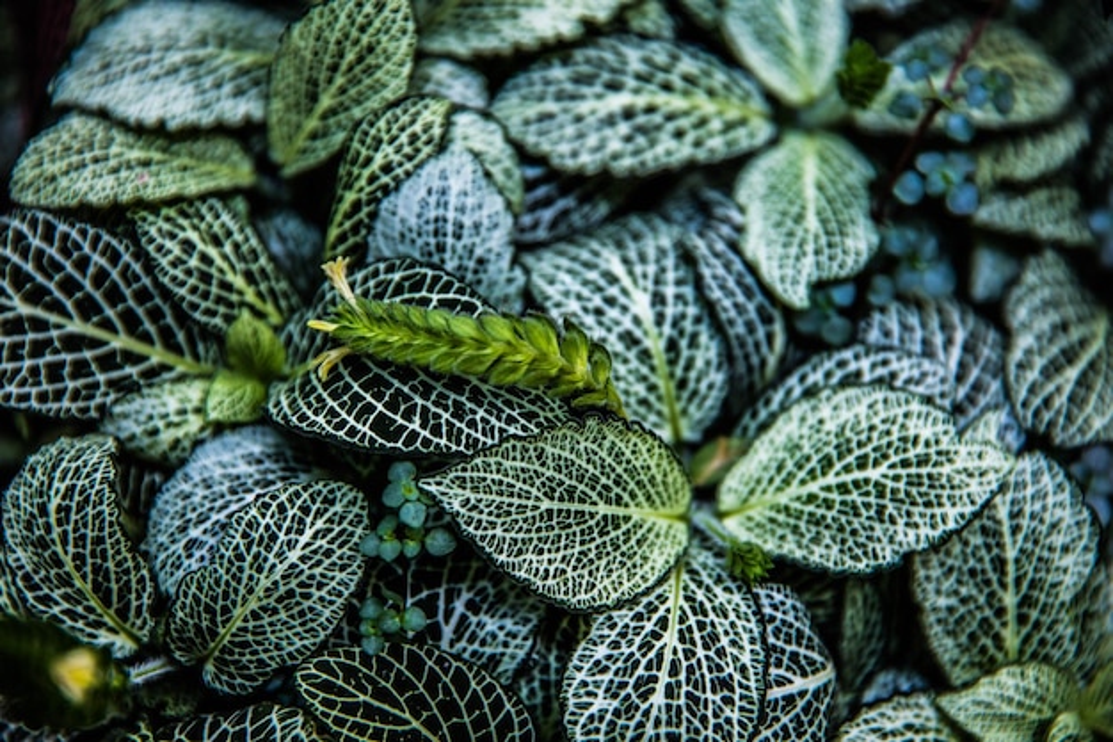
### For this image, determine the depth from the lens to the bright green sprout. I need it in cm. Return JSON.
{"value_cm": 25.1}

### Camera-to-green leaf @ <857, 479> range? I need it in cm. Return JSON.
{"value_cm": 27.5}

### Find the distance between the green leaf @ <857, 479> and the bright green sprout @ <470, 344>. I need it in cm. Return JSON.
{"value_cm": 8.2}

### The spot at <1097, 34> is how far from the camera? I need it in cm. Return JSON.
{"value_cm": 33.3}

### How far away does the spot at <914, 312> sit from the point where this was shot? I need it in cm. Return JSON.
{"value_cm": 30.7}

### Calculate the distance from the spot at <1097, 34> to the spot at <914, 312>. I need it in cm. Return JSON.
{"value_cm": 8.8}

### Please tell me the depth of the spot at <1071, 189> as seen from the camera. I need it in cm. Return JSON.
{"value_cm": 32.7}

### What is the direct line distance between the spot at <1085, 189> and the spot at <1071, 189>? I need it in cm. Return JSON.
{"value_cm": 1.0}

